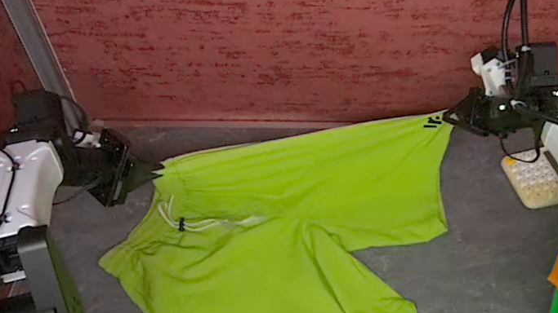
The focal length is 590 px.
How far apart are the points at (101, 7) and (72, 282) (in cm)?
65.6
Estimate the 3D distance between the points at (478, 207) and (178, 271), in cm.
55.8
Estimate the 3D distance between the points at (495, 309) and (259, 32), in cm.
64.9
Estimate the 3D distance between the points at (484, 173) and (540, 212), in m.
0.133
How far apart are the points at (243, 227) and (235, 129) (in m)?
0.268
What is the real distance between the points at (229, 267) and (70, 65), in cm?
54.1
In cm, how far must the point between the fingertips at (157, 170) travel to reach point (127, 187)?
8.4
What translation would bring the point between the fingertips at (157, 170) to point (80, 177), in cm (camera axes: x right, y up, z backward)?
-6.8, -1.1, 13.1
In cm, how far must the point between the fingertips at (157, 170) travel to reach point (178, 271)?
17.0
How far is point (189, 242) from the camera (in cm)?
103.0
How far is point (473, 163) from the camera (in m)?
1.198
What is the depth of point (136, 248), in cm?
101.7
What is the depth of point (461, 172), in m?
1.180
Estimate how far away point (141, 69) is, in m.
1.176
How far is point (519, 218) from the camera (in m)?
1.111
